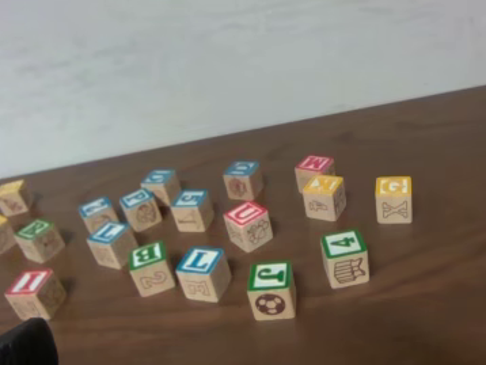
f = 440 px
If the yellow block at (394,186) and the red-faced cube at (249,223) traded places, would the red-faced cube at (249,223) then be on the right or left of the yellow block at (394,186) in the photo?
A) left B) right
B
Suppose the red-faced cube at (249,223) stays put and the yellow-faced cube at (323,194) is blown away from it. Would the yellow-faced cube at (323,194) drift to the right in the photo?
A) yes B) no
A
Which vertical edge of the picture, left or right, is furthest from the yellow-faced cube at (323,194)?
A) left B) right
A
